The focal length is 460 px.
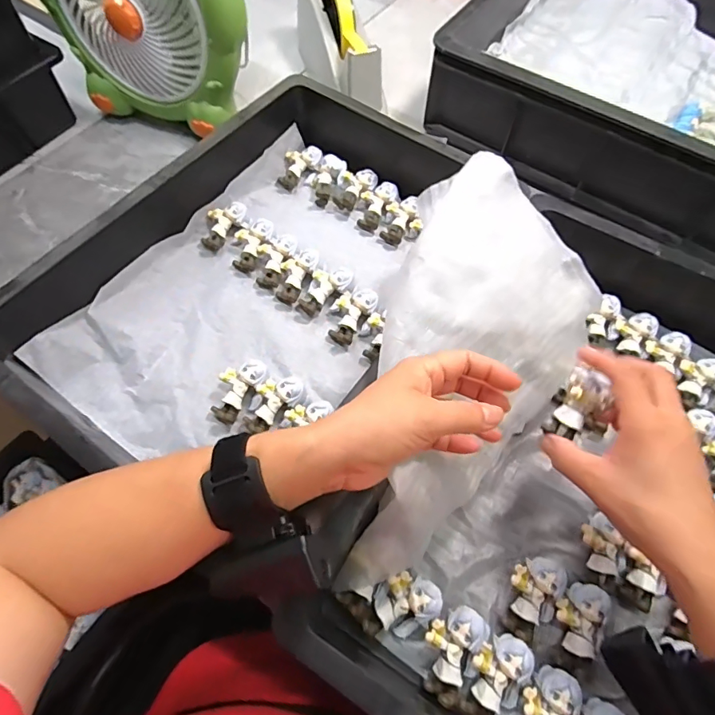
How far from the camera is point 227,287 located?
48.1cm

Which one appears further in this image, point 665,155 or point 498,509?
point 665,155

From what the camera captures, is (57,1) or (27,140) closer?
(57,1)

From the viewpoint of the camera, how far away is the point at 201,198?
0.485 m

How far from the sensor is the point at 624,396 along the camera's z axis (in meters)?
0.299

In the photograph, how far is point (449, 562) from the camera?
1.221 feet

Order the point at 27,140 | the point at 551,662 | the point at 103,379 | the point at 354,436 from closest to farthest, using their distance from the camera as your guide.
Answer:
1. the point at 354,436
2. the point at 551,662
3. the point at 103,379
4. the point at 27,140

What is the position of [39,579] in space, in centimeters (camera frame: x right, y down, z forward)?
(-16.7, 11.7, 24.1)

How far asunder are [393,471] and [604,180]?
16.97 inches

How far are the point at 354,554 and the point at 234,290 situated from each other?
28.7cm

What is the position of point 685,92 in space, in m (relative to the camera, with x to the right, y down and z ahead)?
(0.422, -0.340, 0.588)

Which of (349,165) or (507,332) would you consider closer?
(507,332)

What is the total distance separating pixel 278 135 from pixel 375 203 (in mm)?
142

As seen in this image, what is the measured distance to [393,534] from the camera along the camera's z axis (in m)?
0.357

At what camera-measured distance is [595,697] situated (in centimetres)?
33.4

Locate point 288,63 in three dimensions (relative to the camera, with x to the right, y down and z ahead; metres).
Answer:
(-0.105, -0.449, 0.698)

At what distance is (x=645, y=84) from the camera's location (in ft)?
1.952

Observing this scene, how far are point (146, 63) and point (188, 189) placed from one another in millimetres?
209

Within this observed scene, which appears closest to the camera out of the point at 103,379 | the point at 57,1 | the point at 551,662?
the point at 551,662

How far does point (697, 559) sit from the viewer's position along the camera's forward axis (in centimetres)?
25.3

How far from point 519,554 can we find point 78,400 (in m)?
0.414

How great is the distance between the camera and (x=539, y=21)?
0.656 m

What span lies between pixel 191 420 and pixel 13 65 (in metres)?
0.462
